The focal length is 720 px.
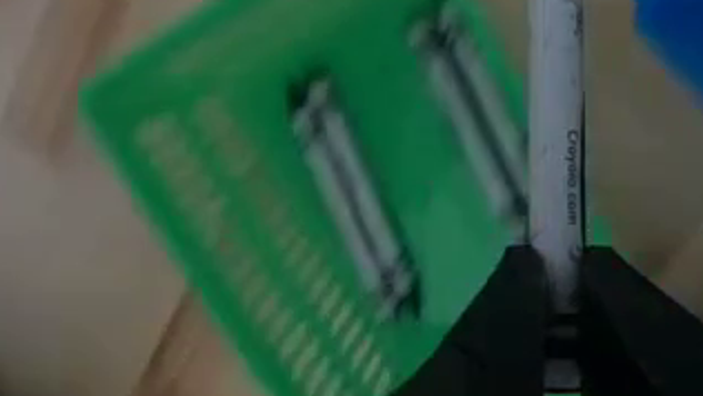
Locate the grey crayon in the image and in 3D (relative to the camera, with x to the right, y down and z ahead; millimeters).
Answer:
(550, 248), at (27, 7, 96)

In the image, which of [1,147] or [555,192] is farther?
[1,147]

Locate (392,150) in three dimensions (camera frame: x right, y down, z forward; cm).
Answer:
(1.4, -1.6, 24.4)

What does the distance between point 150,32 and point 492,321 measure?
0.709ft

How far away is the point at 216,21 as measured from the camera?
204mm

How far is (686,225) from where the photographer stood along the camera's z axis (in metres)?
0.223

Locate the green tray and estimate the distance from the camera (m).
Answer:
(332,176), 0.247 m

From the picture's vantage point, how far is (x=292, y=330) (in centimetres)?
23.4

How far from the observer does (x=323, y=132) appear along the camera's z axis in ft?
0.800

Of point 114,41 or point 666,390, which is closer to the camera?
point 666,390

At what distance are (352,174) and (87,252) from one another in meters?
0.120

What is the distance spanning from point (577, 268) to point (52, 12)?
23.6cm

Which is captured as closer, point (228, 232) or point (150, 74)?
point (150, 74)

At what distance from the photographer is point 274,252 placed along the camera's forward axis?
0.245m

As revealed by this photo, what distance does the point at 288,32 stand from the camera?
239 millimetres

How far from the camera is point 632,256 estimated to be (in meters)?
0.232

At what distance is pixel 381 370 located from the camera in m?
0.259

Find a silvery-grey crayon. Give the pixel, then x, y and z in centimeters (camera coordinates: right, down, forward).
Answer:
(550,65), at (2.7, -1.8, 9.6)

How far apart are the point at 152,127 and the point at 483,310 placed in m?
0.168

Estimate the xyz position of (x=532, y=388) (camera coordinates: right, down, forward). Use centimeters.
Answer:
(1.6, 1.7, 6.3)
